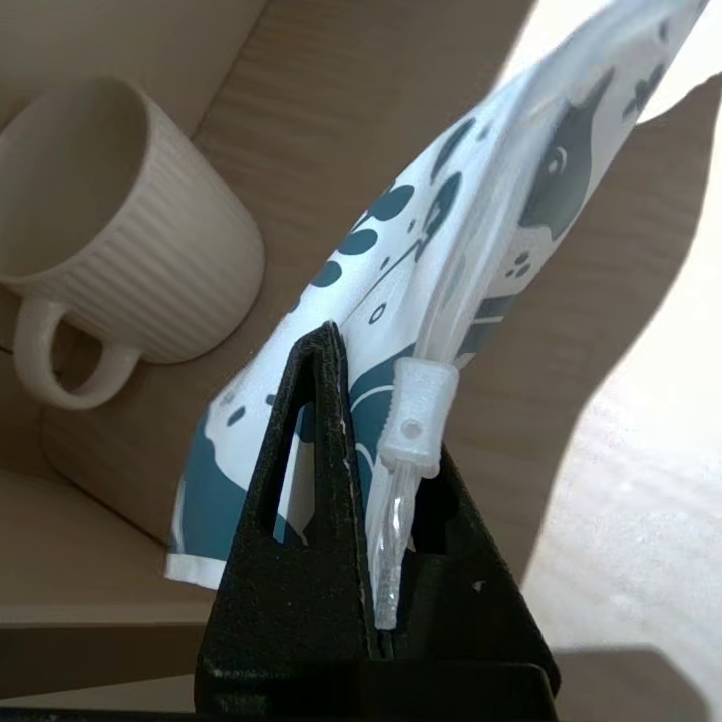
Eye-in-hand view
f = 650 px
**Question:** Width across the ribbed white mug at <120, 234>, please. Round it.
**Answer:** Around 9 centimeters, I'd say.

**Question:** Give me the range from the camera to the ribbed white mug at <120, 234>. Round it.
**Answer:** It's about 22 centimeters away.

